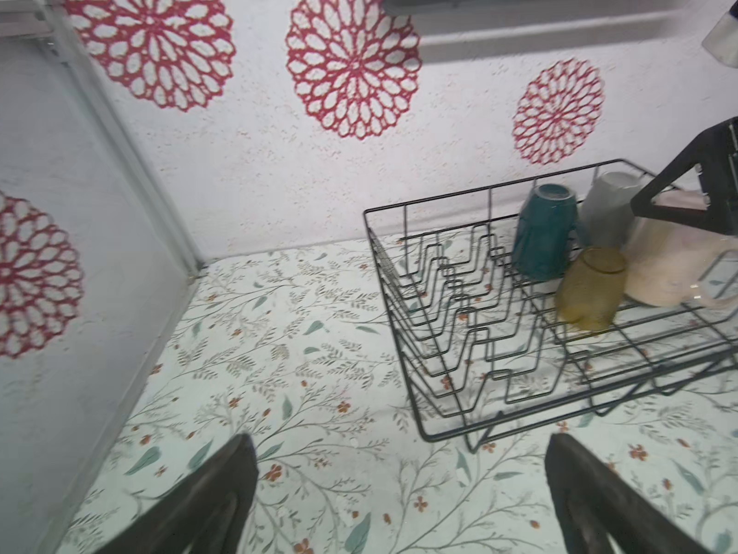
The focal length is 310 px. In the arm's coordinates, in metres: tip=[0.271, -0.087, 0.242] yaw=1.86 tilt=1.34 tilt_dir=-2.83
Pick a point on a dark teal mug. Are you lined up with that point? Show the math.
Dark teal mug: at (549, 212)
Where the gripper would land if it went straight down: below the picture
Error right in the picture ≈ 0.174 m
Error up in the picture ≈ 0.316 m
Picture right, in the arm's axes = (cos(yaw), sin(yaw)) = (cos(1.86), sin(1.86)) = (-0.285, 0.958)
Picture up, in the arm's axes = (-sin(yaw), cos(yaw)) = (-0.958, -0.285)
Move = error right * picture right + error up * picture up = 0.174 * (-0.285, 0.958) + 0.316 * (-0.958, -0.285) = (-0.352, 0.077) m
Target = tip + move = (0.271, -0.087) + (-0.352, 0.077) = (-0.081, -0.010) m
Distance to move = sqrt((-0.352)^2 + 0.077^2) = 0.360 m
Lined up (within 0.02 m)? 0.360 >= 0.02, so no
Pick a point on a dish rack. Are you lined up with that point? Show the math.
Dish rack: at (503, 372)
Where the gripper would land if it went straight down: below the picture
Error right in the picture ≈ 0.096 m
Error up in the picture ≈ 0.173 m
Picture right, in the arm's axes = (cos(yaw), sin(yaw)) = (cos(1.86), sin(1.86)) = (-0.285, 0.958)
Picture up, in the arm's axes = (-sin(yaw), cos(yaw)) = (-0.958, -0.285)
Move = error right * picture right + error up * picture up = 0.096 * (-0.285, 0.958) + 0.173 * (-0.958, -0.285) = (-0.193, 0.043) m
Target = tip + move = (0.271, -0.087) + (-0.193, 0.043) = (0.078, -0.044) m
Distance to move = sqrt((-0.193)^2 + 0.043^2) = 0.198 m
Lined up (within 0.02 m)? 0.198 >= 0.02, so no
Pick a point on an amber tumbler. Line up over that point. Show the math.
Amber tumbler: at (592, 285)
Where the gripper would land if it went straight down: below the picture
Error right in the picture ≈ 0.204 m
Error up in the picture ≈ 0.229 m
Picture right, in the arm's axes = (cos(yaw), sin(yaw)) = (cos(1.86), sin(1.86)) = (-0.285, 0.958)
Picture up, in the arm's axes = (-sin(yaw), cos(yaw)) = (-0.958, -0.285)
Move = error right * picture right + error up * picture up = 0.204 * (-0.285, 0.958) + 0.229 * (-0.958, -0.285) = (-0.278, 0.130) m
Target = tip + move = (0.271, -0.087) + (-0.278, 0.130) = (-0.007, 0.043) m
Distance to move = sqrt((-0.278)^2 + 0.130^2) = 0.307 m
Already lined up (within 0.02 m)? 0.307 >= 0.02, so no
